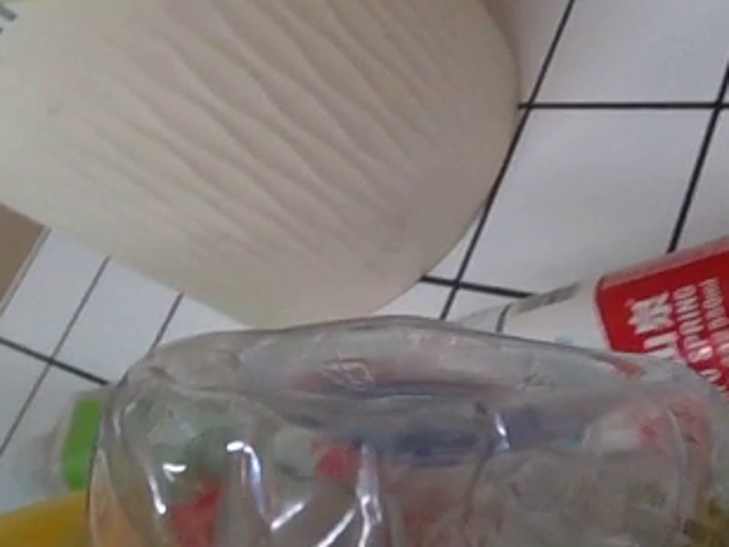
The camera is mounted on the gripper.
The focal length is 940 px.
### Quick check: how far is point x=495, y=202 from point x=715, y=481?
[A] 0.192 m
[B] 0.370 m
B

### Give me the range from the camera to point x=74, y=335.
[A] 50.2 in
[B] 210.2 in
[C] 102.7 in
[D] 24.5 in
D

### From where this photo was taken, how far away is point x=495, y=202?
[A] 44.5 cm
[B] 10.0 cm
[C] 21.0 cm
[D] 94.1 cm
A

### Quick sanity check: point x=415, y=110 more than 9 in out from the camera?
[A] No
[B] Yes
B

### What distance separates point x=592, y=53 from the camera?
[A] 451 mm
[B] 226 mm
A

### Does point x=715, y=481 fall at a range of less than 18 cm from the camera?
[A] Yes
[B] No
A

